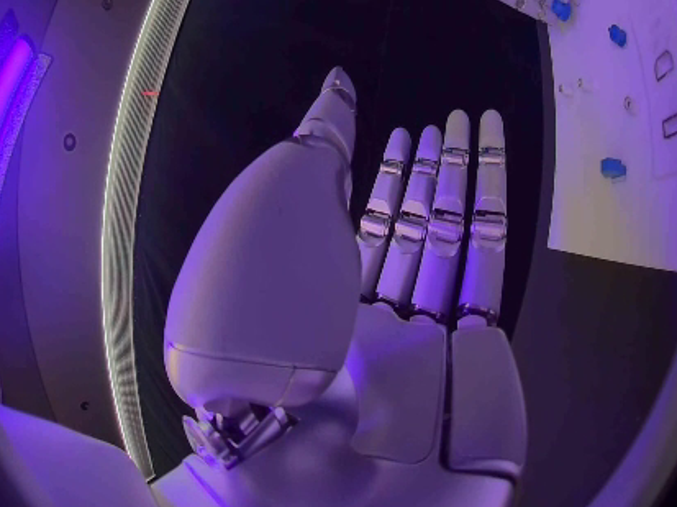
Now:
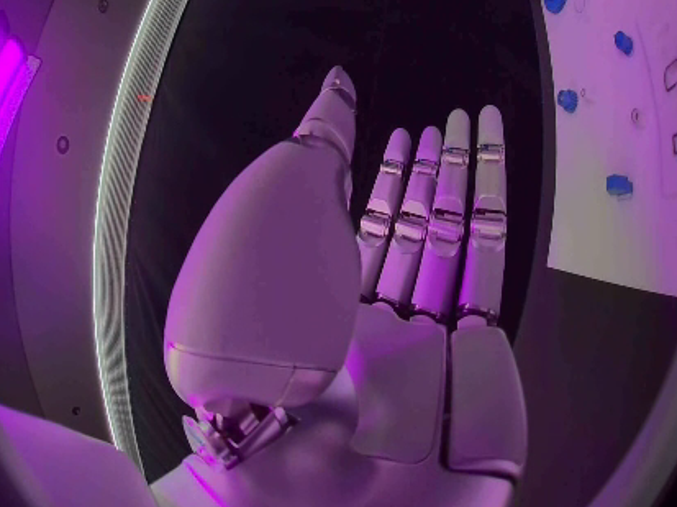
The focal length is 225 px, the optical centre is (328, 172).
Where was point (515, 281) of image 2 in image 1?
[515, 269]
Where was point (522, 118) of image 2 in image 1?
[522, 111]
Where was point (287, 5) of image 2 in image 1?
[291, 0]
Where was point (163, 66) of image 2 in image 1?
[167, 62]
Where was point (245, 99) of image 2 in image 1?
[250, 93]
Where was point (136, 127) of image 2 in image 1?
[143, 121]
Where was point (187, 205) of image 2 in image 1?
[194, 198]
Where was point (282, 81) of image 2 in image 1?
[287, 75]
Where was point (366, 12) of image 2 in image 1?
[369, 6]
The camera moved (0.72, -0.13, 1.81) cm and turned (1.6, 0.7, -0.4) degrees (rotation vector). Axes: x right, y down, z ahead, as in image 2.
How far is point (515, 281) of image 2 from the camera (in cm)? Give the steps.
Match in image 1: (515, 269)
Lens distortion: too large to triangulate
Estimated depth ≈ 41.9 cm
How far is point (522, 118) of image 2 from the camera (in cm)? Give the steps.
Match in image 1: (522, 111)
Lens distortion: too large to triangulate
Estimated depth ≈ 47.1 cm
